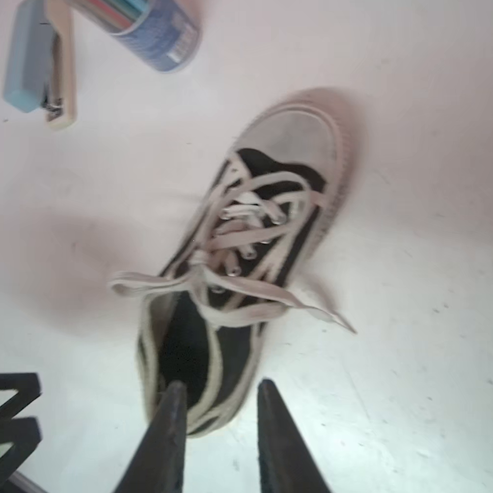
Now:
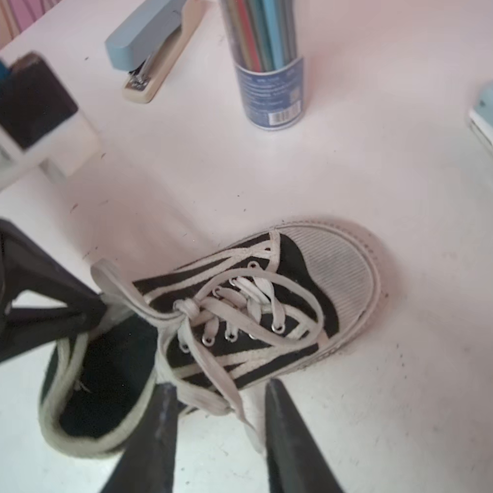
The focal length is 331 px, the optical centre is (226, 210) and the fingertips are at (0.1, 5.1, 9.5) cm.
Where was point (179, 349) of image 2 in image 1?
[215, 293]
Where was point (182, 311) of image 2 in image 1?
[196, 263]
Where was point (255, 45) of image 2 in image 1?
[109, 6]
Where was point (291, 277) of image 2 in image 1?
[264, 173]
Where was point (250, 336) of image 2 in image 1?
[263, 242]
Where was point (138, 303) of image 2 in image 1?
[160, 283]
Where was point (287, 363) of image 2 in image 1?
[305, 238]
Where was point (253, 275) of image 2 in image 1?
[234, 198]
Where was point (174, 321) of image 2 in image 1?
[195, 275]
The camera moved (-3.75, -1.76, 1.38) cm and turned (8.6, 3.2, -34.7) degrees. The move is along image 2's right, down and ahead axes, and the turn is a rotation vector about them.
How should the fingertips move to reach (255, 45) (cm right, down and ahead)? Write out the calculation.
Match in image 1: (109, 6)
Lens distortion: small, but non-square pixels can throw off triangulation
Depth by eye ≈ 25.8 cm
Right of the camera ≈ 2.3 cm
Down from the camera ≈ -12.0 cm
From the fingertips = (right, down, depth) - fingertips = (2.3, -12.0, 25.8) - (0.1, 5.1, 9.5) = (2.2, -17.1, 16.3) cm
Is that point where the fingertips would close? no
